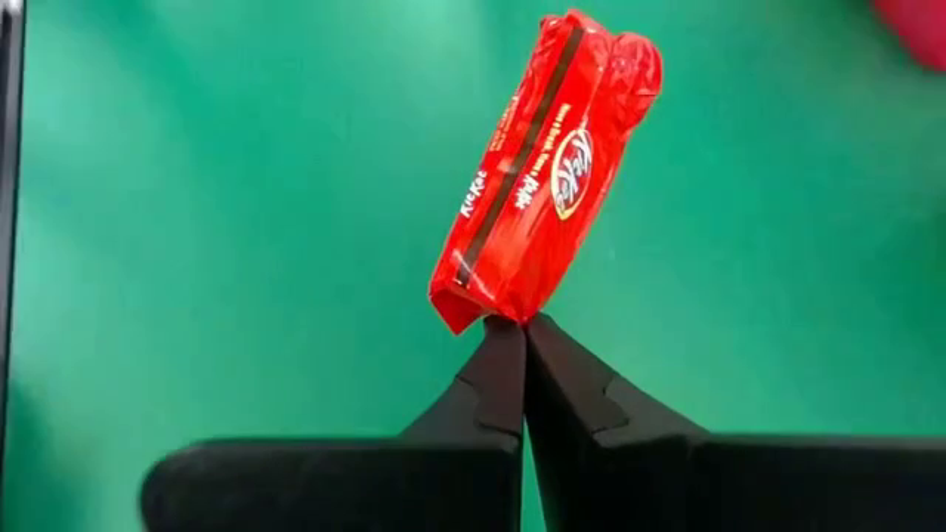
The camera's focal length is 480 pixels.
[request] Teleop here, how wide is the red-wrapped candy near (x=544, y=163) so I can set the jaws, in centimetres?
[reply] roughly 2.8 centimetres
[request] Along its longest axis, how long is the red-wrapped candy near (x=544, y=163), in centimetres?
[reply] roughly 6.9 centimetres
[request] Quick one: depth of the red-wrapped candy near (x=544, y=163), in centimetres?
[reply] roughly 10.2 centimetres
